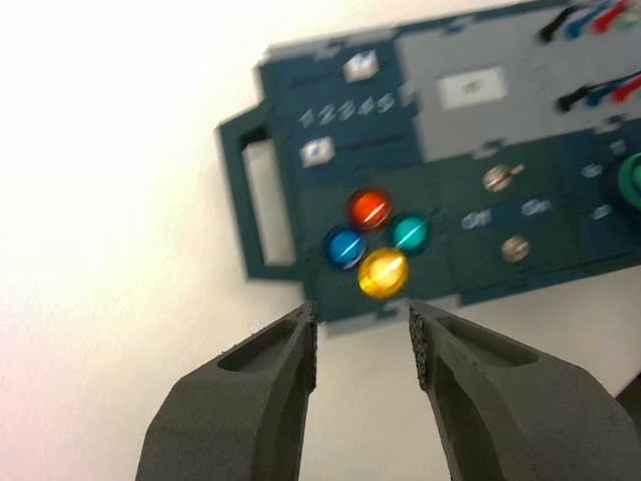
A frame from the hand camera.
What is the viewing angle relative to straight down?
5°

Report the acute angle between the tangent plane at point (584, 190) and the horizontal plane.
1°

